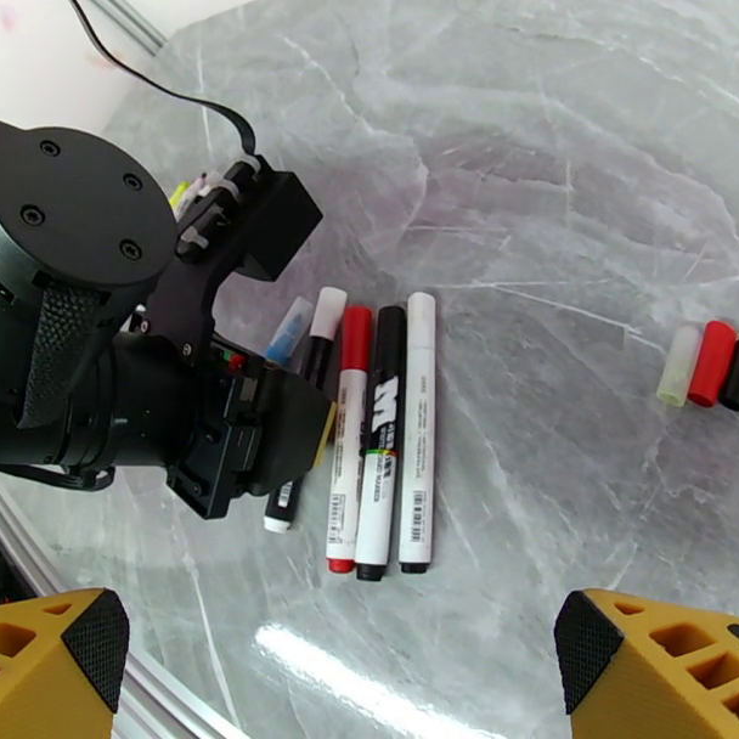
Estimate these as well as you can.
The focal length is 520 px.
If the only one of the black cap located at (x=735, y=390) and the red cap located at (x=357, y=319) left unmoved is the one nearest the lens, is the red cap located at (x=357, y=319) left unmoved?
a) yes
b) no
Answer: b)
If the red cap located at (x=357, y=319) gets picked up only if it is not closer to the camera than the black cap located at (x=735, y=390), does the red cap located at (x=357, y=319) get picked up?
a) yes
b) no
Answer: a)
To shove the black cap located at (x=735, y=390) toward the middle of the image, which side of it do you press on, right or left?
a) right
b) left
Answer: a)
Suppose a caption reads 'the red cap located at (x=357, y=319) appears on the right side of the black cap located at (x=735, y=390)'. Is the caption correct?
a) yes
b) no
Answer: b)
